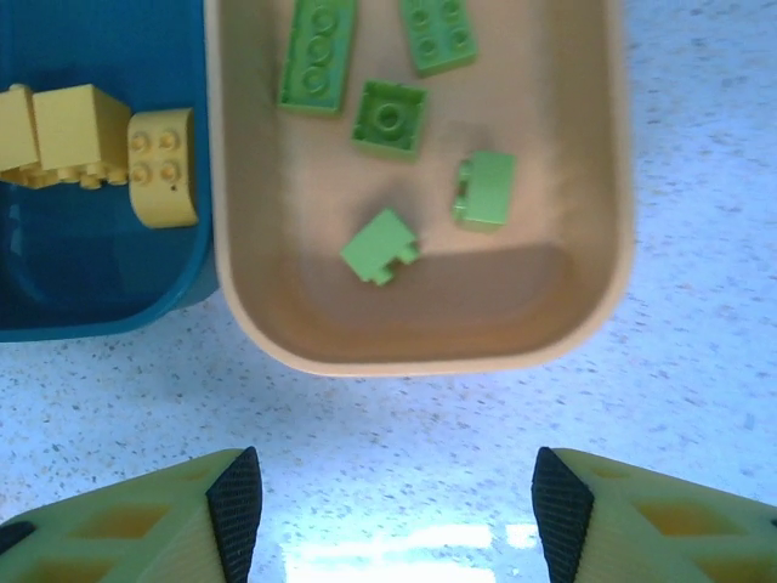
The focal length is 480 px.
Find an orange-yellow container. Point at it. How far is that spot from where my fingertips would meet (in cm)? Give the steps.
Where the fingertips would meet: pixel (397, 473), depth ≈ 9.3 cm
Orange-yellow container: pixel (511, 298), depth ≈ 24.2 cm
Forward = object depth - fingertip depth = 24.2 - 9.3 = 14.9 cm
Right of the fingertips ≈ 6.0 cm
Down from the fingertips ≈ -3.4 cm
Distance = sqrt(forward^2 + right^2 + down^2) = sqrt(14.9^2 + 6.0^2 + (-3.4)^2) = 16.4 cm
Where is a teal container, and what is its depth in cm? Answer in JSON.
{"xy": [85, 272], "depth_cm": 26.6}
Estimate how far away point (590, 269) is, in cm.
20.7
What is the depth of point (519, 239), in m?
0.243
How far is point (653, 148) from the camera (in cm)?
23.9
